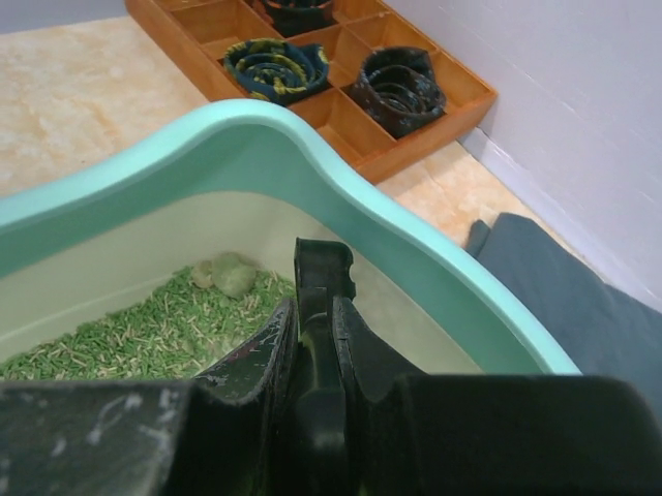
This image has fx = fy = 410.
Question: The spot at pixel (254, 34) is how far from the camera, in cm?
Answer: 44.0

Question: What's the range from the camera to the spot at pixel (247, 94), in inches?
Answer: 14.1

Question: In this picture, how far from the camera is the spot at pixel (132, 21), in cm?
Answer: 45.4

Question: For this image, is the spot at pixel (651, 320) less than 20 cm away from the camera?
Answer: No

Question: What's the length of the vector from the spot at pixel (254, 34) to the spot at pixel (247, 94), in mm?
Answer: 129

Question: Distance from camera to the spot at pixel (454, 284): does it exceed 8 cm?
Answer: Yes

